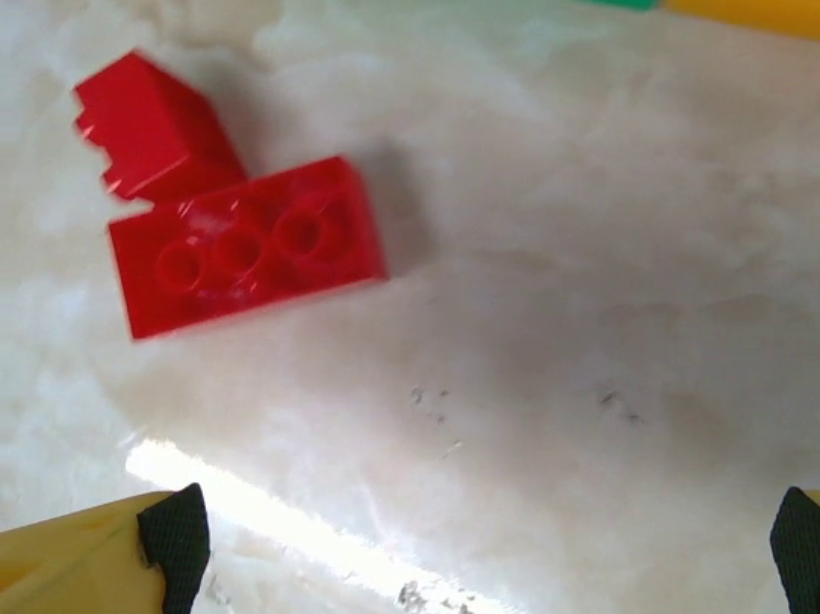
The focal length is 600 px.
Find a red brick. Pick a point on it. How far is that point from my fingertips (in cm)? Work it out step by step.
Where the fingertips would meet: pixel (488, 521), depth ≈ 9.3 cm
Red brick: pixel (242, 245), depth ≈ 15.0 cm
Forward = object depth - fingertip depth = 15.0 - 9.3 = 5.7 cm
Right of the fingertips ≈ -6.2 cm
Down from the fingertips ≈ -4.8 cm
Total distance = √(forward² + right² + down²) = √(5.7² + (-6.2)² + (-4.8)²) = 9.7 cm
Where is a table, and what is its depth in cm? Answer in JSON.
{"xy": [681, 275], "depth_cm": 16.1}
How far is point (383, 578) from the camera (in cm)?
16.4
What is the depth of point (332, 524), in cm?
16.5
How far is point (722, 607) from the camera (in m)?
0.16
